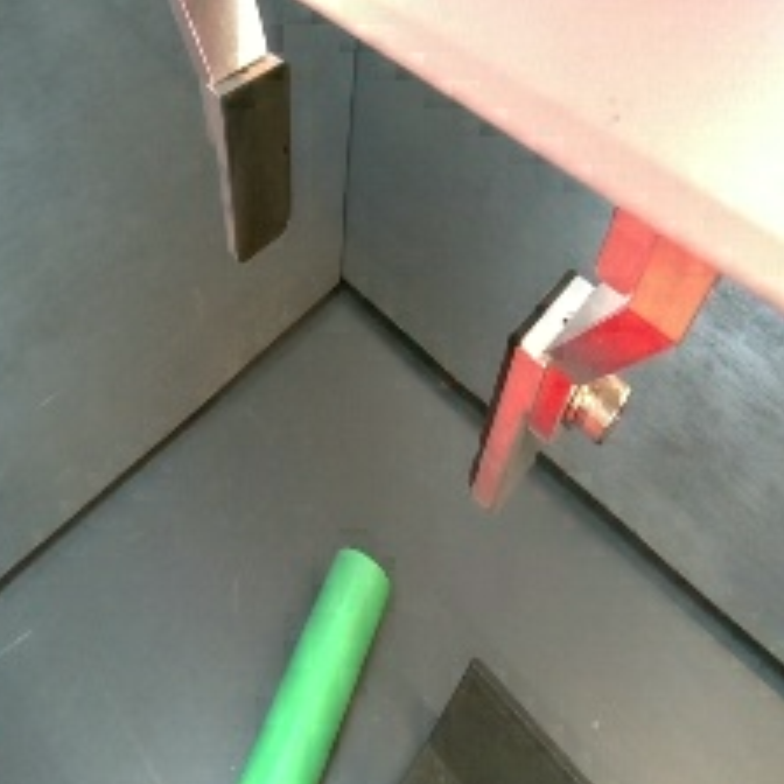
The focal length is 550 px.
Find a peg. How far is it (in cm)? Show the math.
Location: (320, 691)
Endpoints: (280, 677), (349, 702)
Apparent size = sqrt((349 - 280)^2 + (702 - 677)^2) = 73 px
Actual size: about 3.3 cm
Depth = focal length * actual size / apparent size = 550 * 3.3 / 73 = 24.9 cm
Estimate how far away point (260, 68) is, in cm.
13.2
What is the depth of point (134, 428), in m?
0.334
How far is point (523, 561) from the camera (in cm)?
31.3
